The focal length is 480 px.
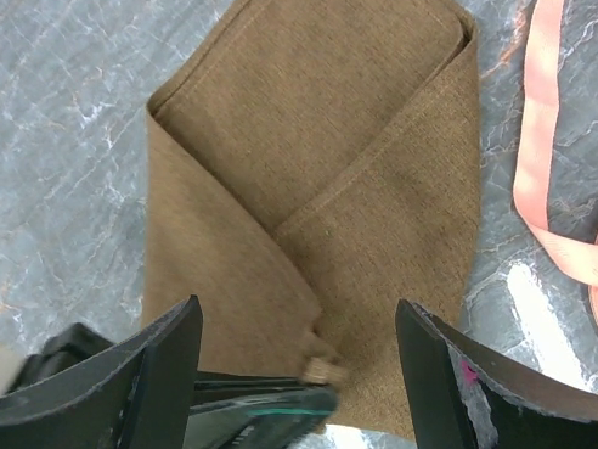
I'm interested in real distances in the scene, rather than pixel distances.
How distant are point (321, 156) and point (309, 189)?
2.3cm

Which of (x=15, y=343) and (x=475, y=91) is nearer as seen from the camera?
(x=475, y=91)

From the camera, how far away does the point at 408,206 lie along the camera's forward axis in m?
0.277

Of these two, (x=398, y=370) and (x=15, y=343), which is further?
(x=15, y=343)

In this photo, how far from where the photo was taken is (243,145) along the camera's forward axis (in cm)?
32.9

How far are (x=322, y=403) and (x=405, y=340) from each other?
9.2 cm

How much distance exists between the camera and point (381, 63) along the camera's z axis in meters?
0.300

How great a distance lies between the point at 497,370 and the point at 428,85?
207 millimetres

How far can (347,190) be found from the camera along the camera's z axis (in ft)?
0.969

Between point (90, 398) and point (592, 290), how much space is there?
0.814 ft

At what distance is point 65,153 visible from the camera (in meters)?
0.387

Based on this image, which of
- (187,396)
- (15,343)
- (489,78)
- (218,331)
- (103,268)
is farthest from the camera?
(15,343)

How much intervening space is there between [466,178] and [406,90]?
6.9 cm

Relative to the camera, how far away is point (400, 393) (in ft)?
0.858

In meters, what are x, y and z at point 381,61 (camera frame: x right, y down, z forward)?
(0.051, -0.101, 0.300)

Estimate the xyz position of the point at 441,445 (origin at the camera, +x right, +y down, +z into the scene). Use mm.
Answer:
(31, 48, 101)

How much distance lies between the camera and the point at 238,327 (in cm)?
30.3

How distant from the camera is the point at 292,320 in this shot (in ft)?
0.959

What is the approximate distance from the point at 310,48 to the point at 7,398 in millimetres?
285

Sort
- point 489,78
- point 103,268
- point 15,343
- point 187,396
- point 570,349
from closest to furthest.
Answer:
point 187,396, point 570,349, point 489,78, point 103,268, point 15,343

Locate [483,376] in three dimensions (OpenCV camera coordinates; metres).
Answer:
(0.034, 0.028, 0.085)

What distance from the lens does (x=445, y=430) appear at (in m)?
0.099
